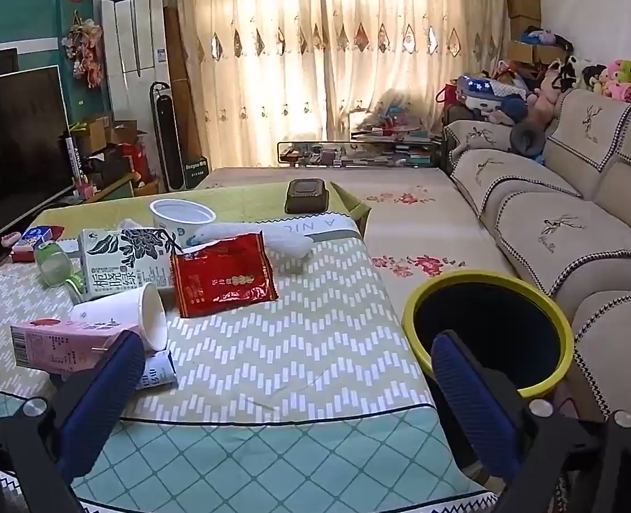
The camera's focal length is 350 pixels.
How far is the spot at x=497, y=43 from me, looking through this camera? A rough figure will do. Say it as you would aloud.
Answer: Two hundred twenty centimetres
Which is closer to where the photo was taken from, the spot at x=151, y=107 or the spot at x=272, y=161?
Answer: The spot at x=151, y=107
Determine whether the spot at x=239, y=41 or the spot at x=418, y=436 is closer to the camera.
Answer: The spot at x=418, y=436
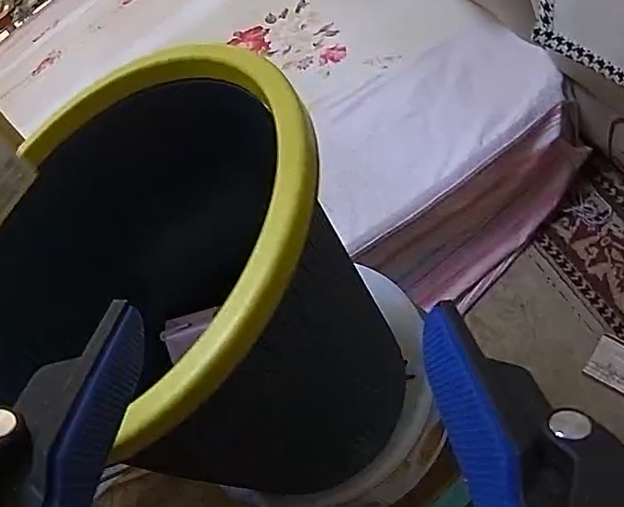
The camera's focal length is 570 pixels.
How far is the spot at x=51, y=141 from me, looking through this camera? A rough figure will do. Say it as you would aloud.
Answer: Thirty-two centimetres
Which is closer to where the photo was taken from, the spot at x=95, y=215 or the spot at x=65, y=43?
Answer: The spot at x=95, y=215
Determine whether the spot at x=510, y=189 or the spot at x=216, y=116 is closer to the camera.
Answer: The spot at x=216, y=116
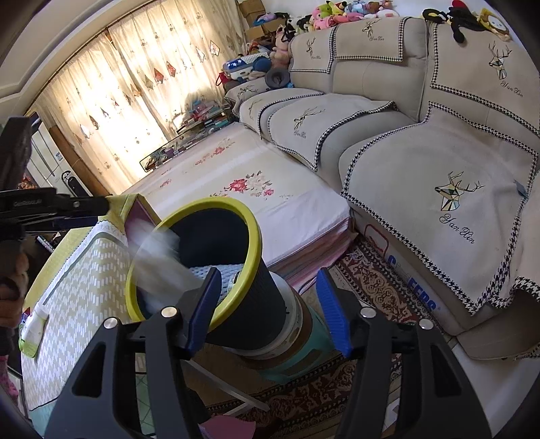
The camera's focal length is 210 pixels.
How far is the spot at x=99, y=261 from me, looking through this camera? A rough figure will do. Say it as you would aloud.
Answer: Twenty-six centimetres
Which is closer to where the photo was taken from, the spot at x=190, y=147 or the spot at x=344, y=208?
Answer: The spot at x=344, y=208
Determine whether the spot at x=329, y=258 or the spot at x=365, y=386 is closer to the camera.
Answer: The spot at x=365, y=386
